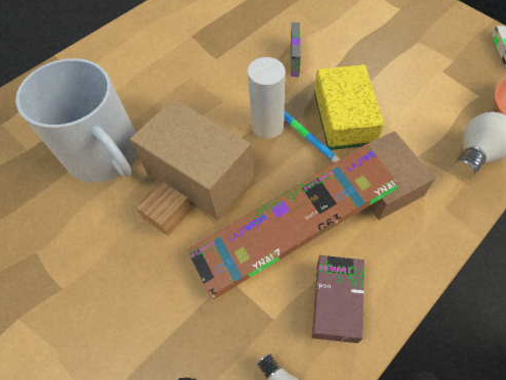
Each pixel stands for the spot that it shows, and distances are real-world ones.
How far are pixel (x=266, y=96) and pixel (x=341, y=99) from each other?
0.09 meters
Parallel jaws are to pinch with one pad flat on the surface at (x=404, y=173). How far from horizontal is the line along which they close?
90°
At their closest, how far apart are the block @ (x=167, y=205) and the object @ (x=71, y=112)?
0.03 meters
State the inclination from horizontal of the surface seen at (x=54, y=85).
90°
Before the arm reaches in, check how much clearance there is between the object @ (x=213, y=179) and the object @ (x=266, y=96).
0.05 meters
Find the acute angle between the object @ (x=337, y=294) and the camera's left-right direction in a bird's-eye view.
82°
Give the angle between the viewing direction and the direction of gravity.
31°
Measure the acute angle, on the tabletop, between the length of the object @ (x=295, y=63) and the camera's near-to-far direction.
7°
